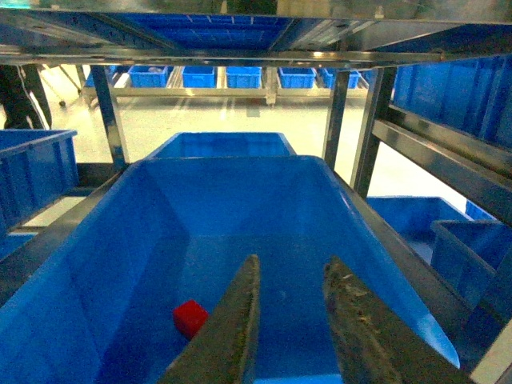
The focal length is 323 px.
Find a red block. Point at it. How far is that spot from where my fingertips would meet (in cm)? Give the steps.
Where the fingertips would meet: pixel (288, 272), depth ≈ 10.1 cm
Red block: pixel (190, 318), depth ≈ 40.2 cm
Ahead = object depth - fingertip depth = 40.2 - 10.1 = 30.1 cm
Right of the fingertips ≈ -9.5 cm
Down from the fingertips ≈ 12.4 cm
Straight-line distance = √(ahead² + right² + down²) = √(30.1² + (-9.5)² + 12.4²) = 33.9 cm
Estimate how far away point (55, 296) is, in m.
0.283
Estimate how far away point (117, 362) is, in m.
0.372
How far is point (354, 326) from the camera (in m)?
0.074
